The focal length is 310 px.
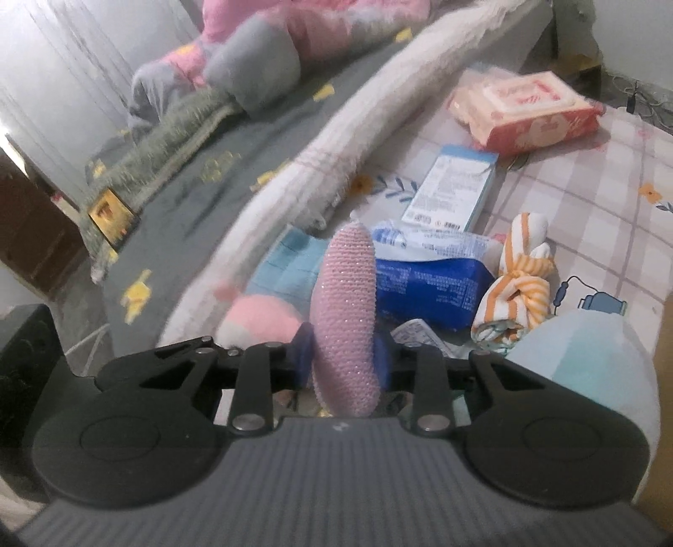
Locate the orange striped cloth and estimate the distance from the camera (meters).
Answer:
[520, 282], 0.209 meters

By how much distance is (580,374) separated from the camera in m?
0.112

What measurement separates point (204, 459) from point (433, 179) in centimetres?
33.2

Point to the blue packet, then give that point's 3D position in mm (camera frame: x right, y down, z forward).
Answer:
(425, 290), at (63, 24, 233)

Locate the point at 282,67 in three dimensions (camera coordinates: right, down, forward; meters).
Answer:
(-0.112, -0.358, 0.503)

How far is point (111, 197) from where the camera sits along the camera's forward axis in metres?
0.496

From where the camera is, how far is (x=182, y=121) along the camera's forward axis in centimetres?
54.0

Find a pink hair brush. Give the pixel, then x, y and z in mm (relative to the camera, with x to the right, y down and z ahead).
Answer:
(346, 320), at (2, 25, 125)

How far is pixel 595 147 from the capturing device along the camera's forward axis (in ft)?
0.935

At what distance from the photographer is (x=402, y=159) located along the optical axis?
380 millimetres

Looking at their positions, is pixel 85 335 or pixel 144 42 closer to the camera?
pixel 85 335

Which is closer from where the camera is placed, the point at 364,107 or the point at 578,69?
the point at 364,107

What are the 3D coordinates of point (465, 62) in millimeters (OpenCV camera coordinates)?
(216, -346, 445)

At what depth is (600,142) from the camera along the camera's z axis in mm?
285

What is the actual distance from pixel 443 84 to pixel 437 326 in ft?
1.264

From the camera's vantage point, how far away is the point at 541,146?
1.003 ft

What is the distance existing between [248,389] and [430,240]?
0.213 metres

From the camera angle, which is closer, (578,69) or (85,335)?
(578,69)

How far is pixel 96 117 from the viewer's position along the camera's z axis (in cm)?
173.8

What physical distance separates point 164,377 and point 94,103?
2800 millimetres
